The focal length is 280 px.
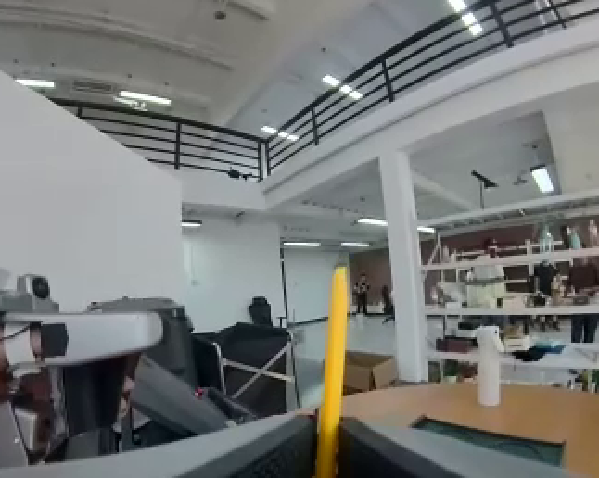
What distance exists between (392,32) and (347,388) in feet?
20.199

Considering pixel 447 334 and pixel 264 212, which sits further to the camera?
pixel 264 212

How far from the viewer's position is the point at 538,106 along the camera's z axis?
1.729 meters

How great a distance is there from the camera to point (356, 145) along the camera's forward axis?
304.5 centimetres

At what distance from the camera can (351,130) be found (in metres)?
2.989

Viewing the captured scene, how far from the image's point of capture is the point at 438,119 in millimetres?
2296

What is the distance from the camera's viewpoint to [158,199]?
214.9 centimetres

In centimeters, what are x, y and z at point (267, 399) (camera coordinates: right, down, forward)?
(-20.1, 94.1, 149.3)

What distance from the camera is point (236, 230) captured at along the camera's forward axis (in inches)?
214.17

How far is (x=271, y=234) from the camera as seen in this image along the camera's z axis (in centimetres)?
584.9

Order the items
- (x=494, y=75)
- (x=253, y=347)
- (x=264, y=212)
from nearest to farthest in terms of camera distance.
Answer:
(x=253, y=347) → (x=494, y=75) → (x=264, y=212)

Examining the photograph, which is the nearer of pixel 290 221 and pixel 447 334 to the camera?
pixel 447 334

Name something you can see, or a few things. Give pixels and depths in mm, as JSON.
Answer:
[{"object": "box", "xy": [492, 441], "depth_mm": 293}]

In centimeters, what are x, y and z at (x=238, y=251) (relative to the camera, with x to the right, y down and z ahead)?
(-118.2, 22.2, 537.9)

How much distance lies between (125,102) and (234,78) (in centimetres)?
250.8

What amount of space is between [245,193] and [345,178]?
173.3cm

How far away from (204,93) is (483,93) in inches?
249.48

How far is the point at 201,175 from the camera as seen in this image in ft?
13.454
